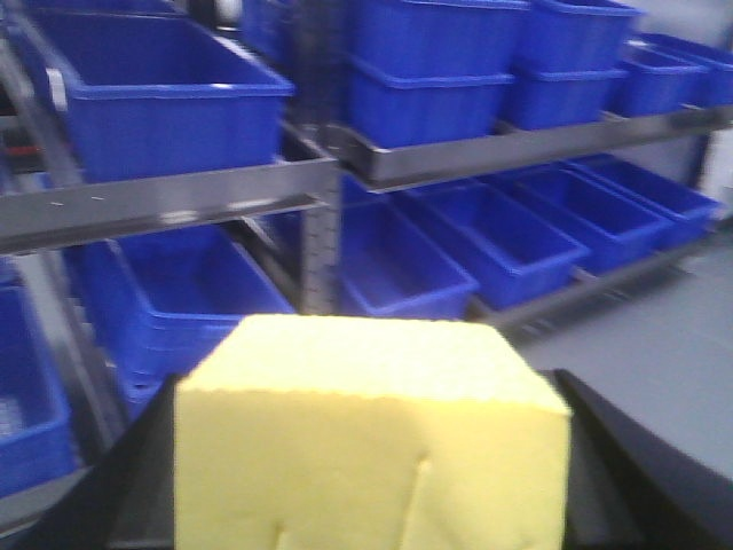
Q1. Is the perforated upright post near column 315, row 229 more distant from the camera than 0.5 meters? Yes or no?
A1. Yes.

Q2. Estimate how far from the lens the yellow foam block near column 372, row 448 is. Tell me briefly.
A2. Roughly 0.08 meters from the viewpoint.

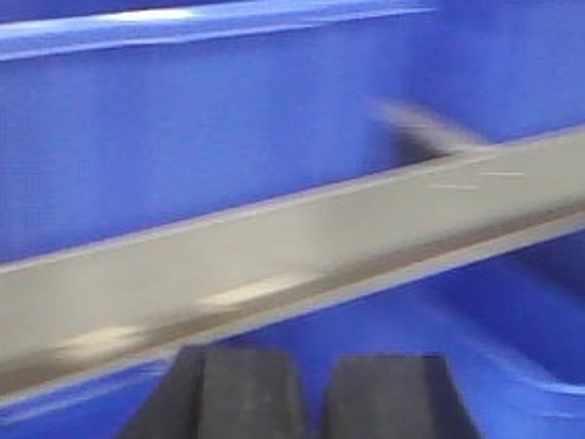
Q3. Is the steel rail near column 267, row 250 more distant from the camera than 0.6 meters? Yes or no?
A3. Yes.

Q4. Estimate how far from the lens pixel column 506, row 48 is. Tell me briefly.
A4. Roughly 0.86 meters from the viewpoint.

